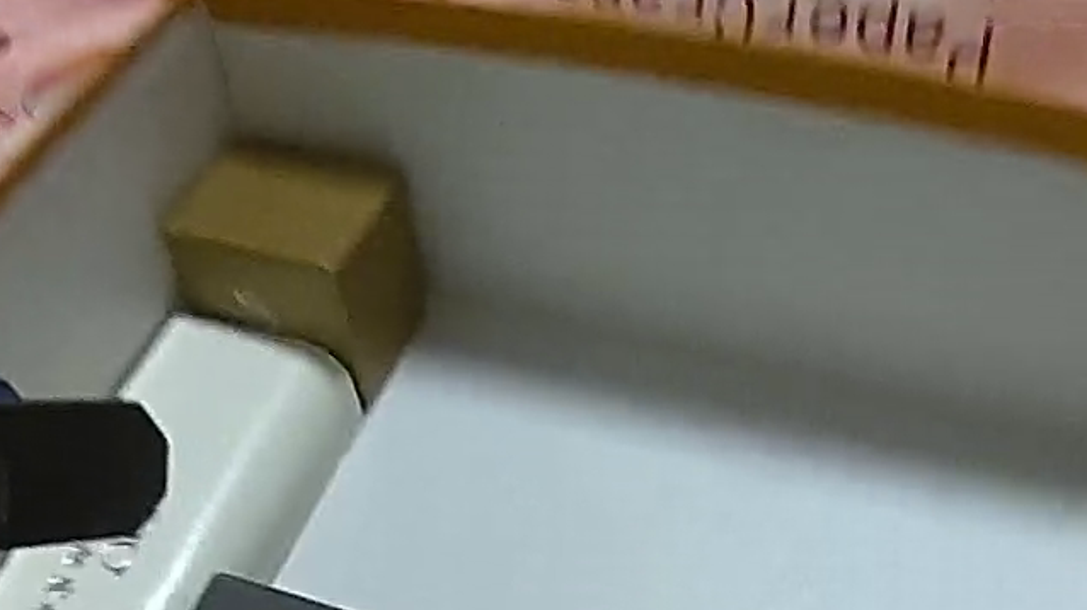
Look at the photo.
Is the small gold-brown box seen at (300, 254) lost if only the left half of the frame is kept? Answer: no
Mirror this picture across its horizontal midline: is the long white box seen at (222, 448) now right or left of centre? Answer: left
